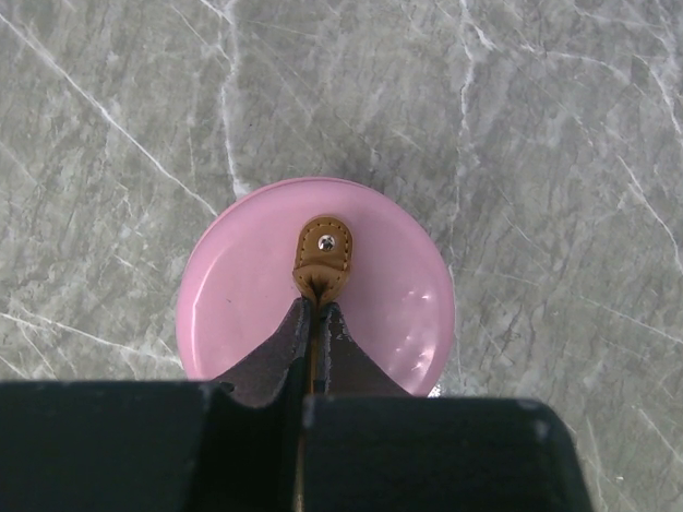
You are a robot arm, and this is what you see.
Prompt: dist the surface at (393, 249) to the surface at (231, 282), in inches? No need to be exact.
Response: Close to 2 inches.

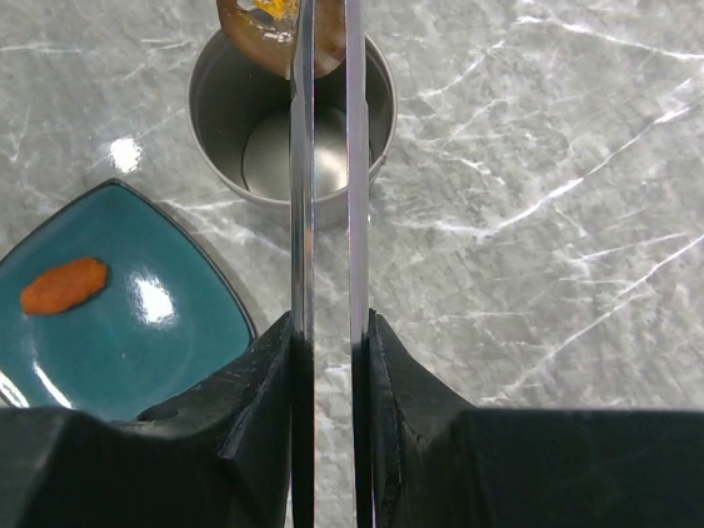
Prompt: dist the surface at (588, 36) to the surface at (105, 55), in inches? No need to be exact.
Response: Close to 16 inches.

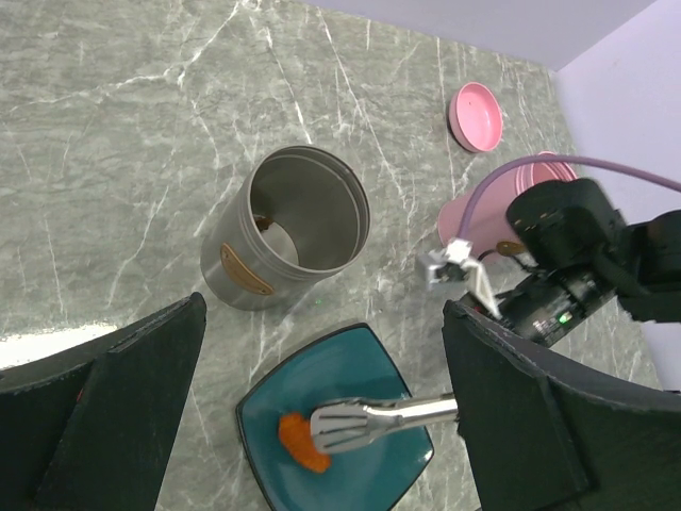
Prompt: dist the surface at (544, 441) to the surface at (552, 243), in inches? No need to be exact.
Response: Close to 12 inches.

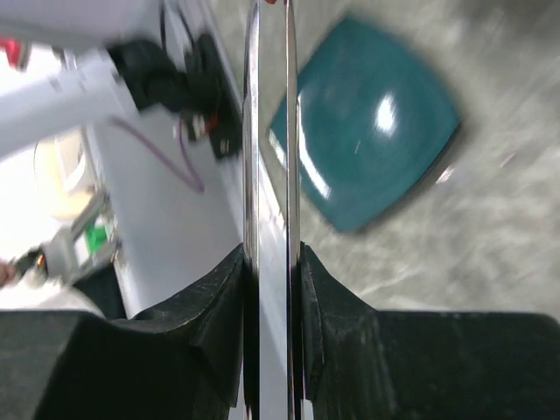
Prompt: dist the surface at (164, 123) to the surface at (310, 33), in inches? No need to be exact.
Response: Close to 14 inches.

